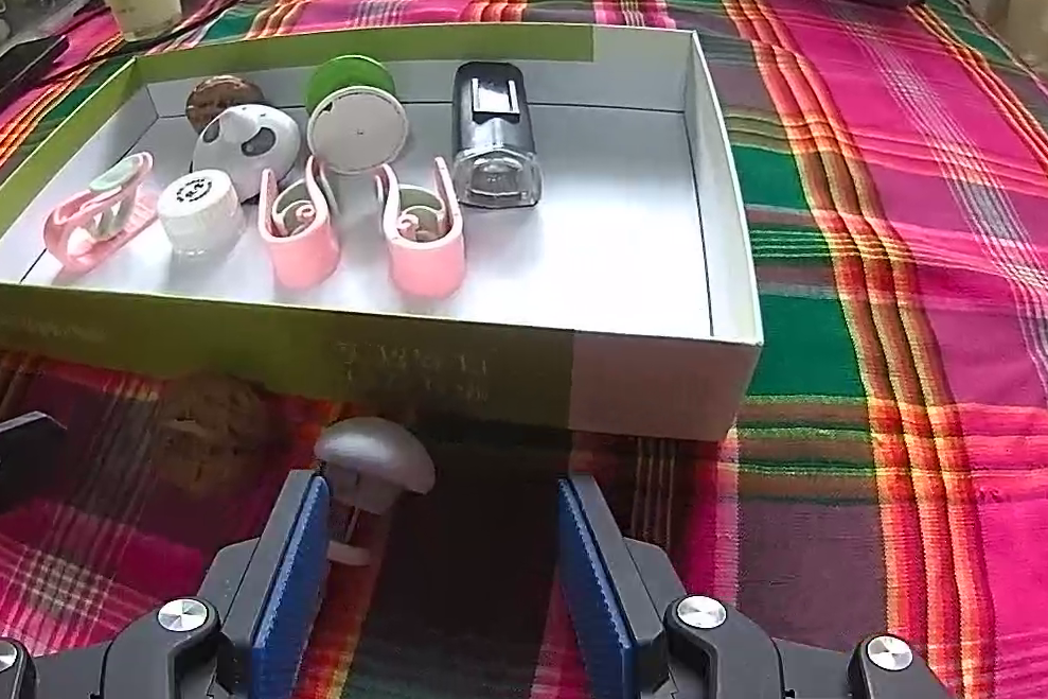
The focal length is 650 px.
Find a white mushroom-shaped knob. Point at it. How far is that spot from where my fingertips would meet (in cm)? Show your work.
Where the fingertips would meet: at (438, 506), depth ≈ 12.9 cm
White mushroom-shaped knob: at (371, 458), depth ≈ 12.6 cm
Forward = object depth - fingertip depth = 12.6 - 12.9 = -0.3 cm
Right of the fingertips ≈ -1.3 cm
Down from the fingertips ≈ -1.1 cm
Distance = √(forward² + right² + down²) = √((-0.3)² + (-1.3)² + (-1.1)²) = 1.7 cm
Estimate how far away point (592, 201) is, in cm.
19.8
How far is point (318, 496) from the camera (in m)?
0.112
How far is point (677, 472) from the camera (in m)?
0.136
